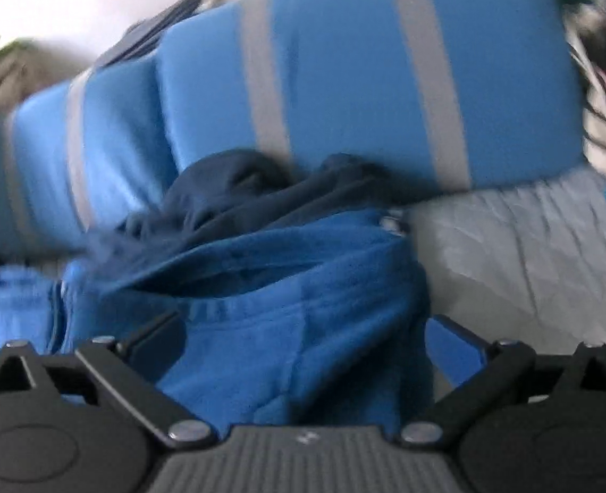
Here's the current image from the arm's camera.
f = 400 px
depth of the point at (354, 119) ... 0.462m
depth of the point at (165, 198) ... 0.556m
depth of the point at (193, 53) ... 0.516m
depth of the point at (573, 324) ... 0.259m
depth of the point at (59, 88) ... 0.614m
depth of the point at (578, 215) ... 0.354m
